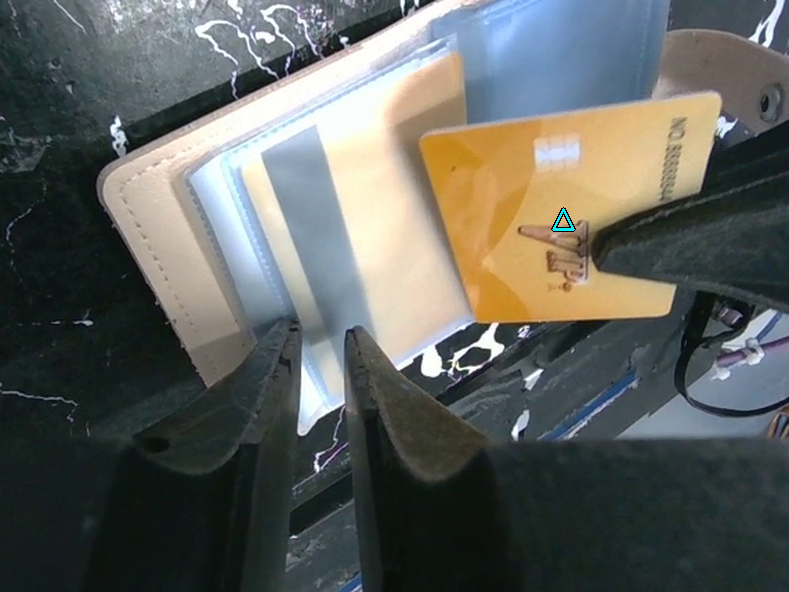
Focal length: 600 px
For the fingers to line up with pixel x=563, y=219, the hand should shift 6cm right.
